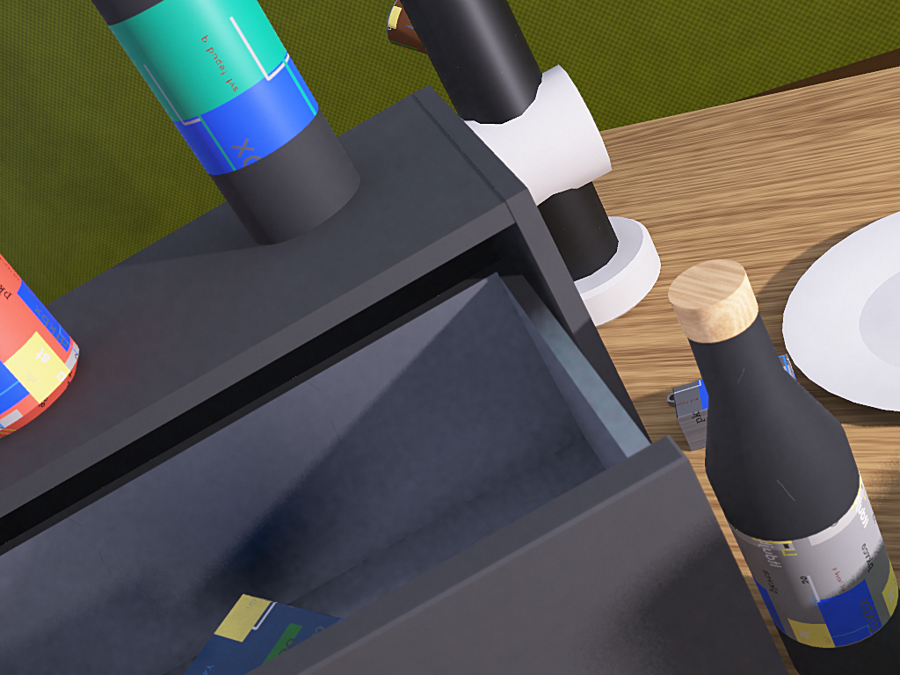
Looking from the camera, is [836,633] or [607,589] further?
[836,633]

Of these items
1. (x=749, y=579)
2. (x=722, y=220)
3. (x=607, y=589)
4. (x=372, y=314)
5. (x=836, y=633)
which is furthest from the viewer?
(x=722, y=220)

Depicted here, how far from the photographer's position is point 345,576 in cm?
47.1

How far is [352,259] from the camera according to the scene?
16.15 inches

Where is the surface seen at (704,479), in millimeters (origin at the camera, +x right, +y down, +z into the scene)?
(160, 89, 626)

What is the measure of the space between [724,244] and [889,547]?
34.3 cm

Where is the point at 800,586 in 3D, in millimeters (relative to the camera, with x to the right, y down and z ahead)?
(152, 108, 433)

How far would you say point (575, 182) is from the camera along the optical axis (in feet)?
2.503

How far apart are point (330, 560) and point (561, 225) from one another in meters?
0.393

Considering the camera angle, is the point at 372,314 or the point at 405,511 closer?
the point at 405,511

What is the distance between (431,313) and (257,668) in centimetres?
19.2

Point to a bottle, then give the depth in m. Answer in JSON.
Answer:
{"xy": [788, 486], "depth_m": 0.401}

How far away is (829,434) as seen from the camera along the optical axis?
40.6 centimetres

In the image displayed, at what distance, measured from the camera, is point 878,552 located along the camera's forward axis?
1.436 feet

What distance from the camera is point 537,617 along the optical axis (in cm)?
26.5

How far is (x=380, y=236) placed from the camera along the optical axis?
415 millimetres

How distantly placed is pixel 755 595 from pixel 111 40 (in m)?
3.296

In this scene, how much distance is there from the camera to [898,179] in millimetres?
776
